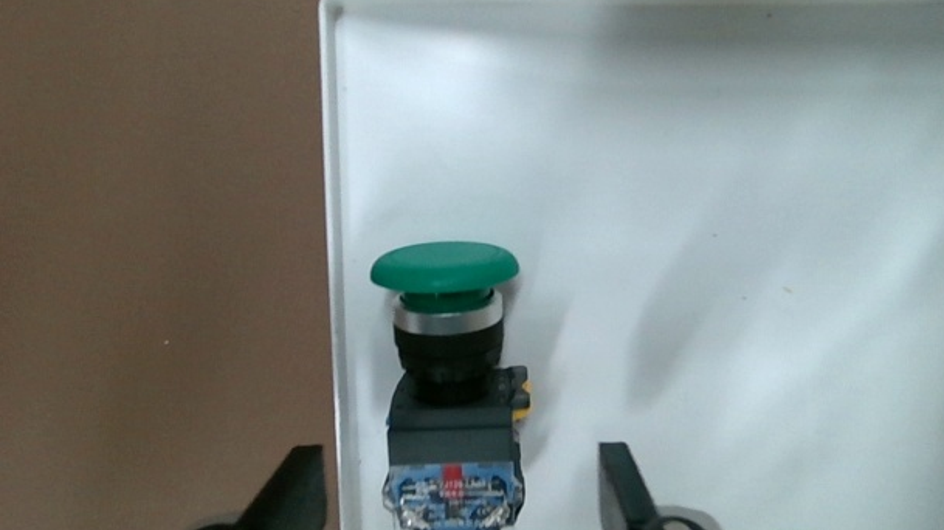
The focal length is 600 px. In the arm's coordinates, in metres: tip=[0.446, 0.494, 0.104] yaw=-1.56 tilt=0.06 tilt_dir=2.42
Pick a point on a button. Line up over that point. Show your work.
Button: pixel (450, 383)
Spot straight below the gripper: (472, 397)
Offset right in the image ~ -0.008 m
Offset up in the image ~ 0.004 m
Image right, in the arm's axes = (cos(yaw), sin(yaw)) = (cos(-1.56), sin(-1.56)) = (0.011, -1.000)
Image up, in the arm's axes = (-sin(yaw), cos(yaw)) = (1.000, 0.011)
Move = offset right * image right + offset up * image up = -0.008 * (0.011, -1.000) + 0.004 * (1.000, 0.011) = (0.004, 0.008) m
Goal = tip + move = (0.446, 0.494) + (0.004, 0.008) = (0.450, 0.502) m
Distance to move = sqrt(0.004**2 + 0.008**2) = 0.009 m
Lined up to begin with (within 0.02 m)? 0.009 < 0.02, so yes
